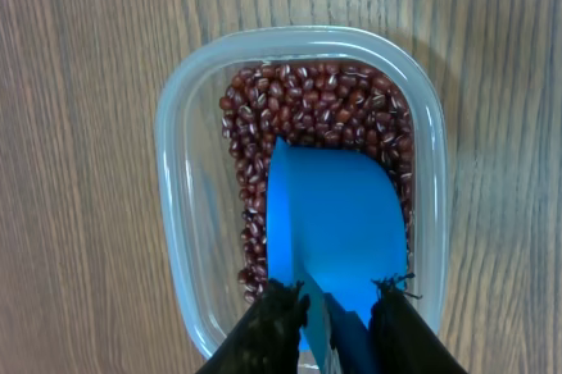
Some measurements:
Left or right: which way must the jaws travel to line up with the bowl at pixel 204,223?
Confirmed: left.

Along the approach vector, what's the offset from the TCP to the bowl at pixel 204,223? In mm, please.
The bowl at pixel 204,223: 88 mm.

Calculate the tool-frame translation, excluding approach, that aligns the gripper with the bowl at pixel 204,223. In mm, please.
It's 63 mm left and 38 mm down.

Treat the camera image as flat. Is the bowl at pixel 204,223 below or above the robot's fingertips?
The bowl at pixel 204,223 appears above the robot's fingertips in the camera image.

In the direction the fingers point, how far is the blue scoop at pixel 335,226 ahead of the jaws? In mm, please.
50 mm.

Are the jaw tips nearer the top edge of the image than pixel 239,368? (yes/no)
Yes.

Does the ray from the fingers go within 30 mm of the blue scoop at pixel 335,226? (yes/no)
yes

